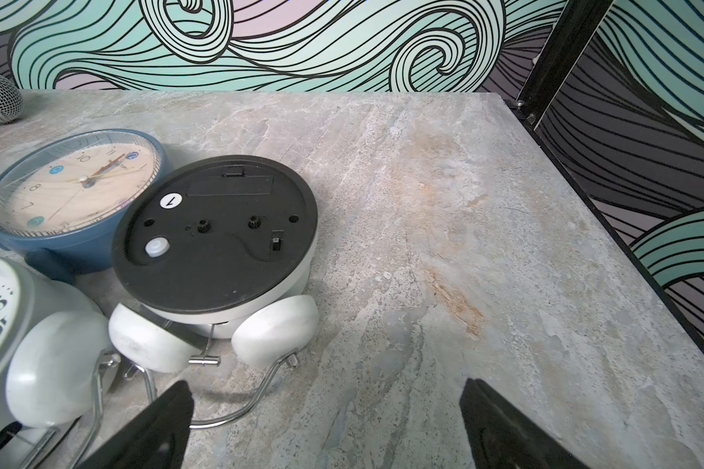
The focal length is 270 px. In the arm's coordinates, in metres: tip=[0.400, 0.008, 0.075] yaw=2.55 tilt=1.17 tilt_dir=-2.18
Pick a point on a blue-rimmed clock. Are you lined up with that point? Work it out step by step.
Blue-rimmed clock: pixel (69, 188)
Spot straight below the gripper: (318, 430)
Offset right in the image ≈ -0.205 m
Offset up in the image ≈ 0.147 m
Image right, in the arm's axes = (cos(yaw), sin(yaw)) = (cos(2.55), sin(2.55)) = (-0.830, 0.558)
Image up, in the arm's axes = (-sin(yaw), cos(yaw)) = (-0.558, -0.830)
Move = offset right × image right + offset up × image up = -0.205 × (-0.830, 0.558) + 0.147 × (-0.558, -0.830) = (0.088, -0.236) m
New position = tip + move = (0.400, 0.008) + (0.088, -0.236) = (0.488, -0.228) m
Distance to move = √(0.088² + (-0.236)²) = 0.252 m
Lined up (within 0.02 m)? 0.252 ≥ 0.02, so no
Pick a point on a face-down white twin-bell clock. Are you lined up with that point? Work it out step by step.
Face-down white twin-bell clock: pixel (218, 236)
Spot straight below the gripper: (318, 430)
Offset right in the image ≈ -0.063 m
Offset up in the image ≈ 0.085 m
Image right, in the arm's axes = (cos(yaw), sin(yaw)) = (cos(2.55), sin(2.55)) = (-0.830, 0.558)
Image up, in the arm's axes = (-sin(yaw), cos(yaw)) = (-0.558, -0.830)
Move = offset right × image right + offset up × image up = -0.063 × (-0.830, 0.558) + 0.085 × (-0.558, -0.830) = (0.005, -0.106) m
New position = tip + move = (0.400, 0.008) + (0.005, -0.106) = (0.405, -0.098) m
Distance to move = √(0.005² + (-0.106)²) = 0.106 m
Lined up (within 0.02 m)? 0.106 ≥ 0.02, so no
